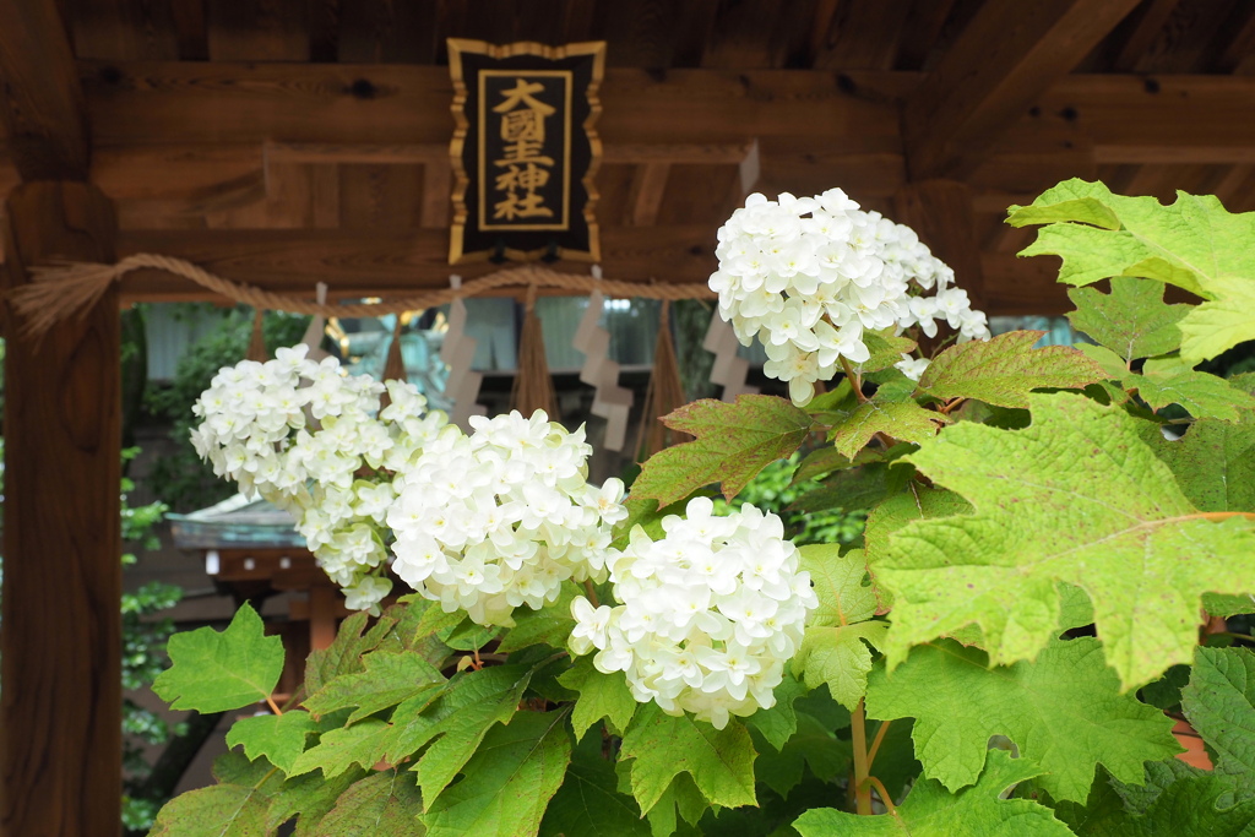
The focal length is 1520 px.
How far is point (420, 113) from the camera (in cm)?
376.1
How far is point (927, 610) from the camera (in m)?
1.656
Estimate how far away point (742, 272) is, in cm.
193.4
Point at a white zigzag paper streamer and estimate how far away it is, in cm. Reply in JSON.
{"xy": [603, 371], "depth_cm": 391.4}
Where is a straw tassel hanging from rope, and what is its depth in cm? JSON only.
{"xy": [662, 395], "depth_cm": 397.7}
